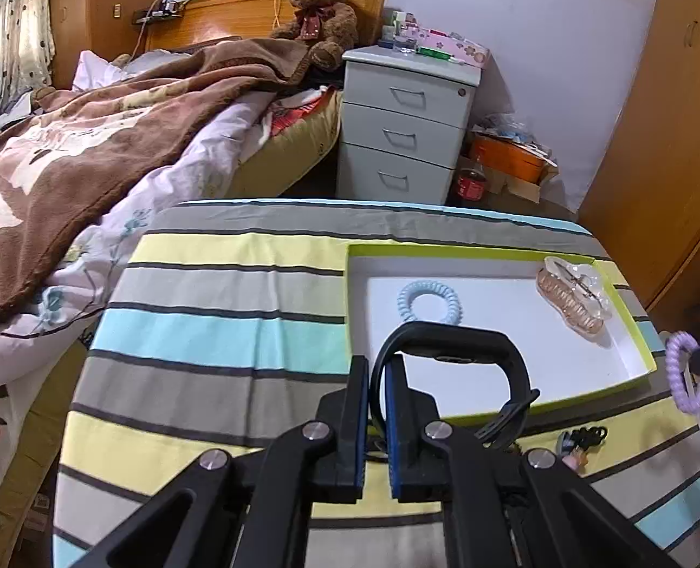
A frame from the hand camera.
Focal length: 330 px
<question>What depth would a depth sensor at the camera report for the surface at (141,63)?</question>
<answer>roughly 113.2cm</answer>
<question>Which of these is closer to the viewer: the surface at (453,132) or the surface at (366,35)?</question>
<answer>the surface at (453,132)</answer>
<question>Along the camera's depth axis, how much farther is the surface at (580,189) than the surface at (426,144)?</question>
<answer>roughly 27.2cm</answer>
<question>the depth at the surface at (393,121)?</question>
<answer>roughly 90.8cm</answer>
<question>Can you tell how far the surface at (147,102) is from the camera?</question>
<answer>roughly 78.0cm</answer>
